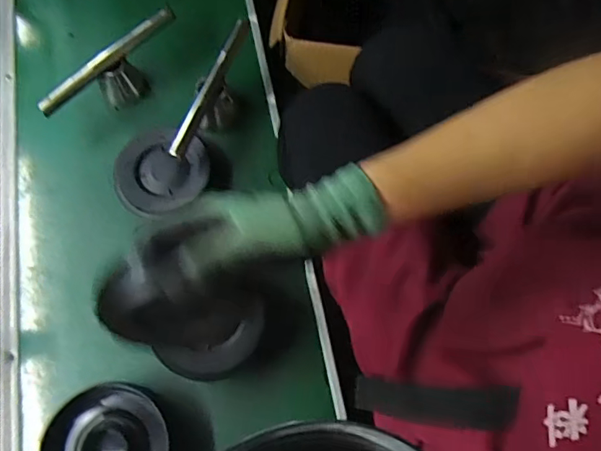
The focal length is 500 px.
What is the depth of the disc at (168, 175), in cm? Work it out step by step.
Edge pixels: (114, 173), (211, 173)
True span ≈ 11.6 cm
Span in pixels = 211 - 114 = 97 px
Distance = focal length * true span / span in pixels = 500 * 11.6 / 97 = 59.8 cm
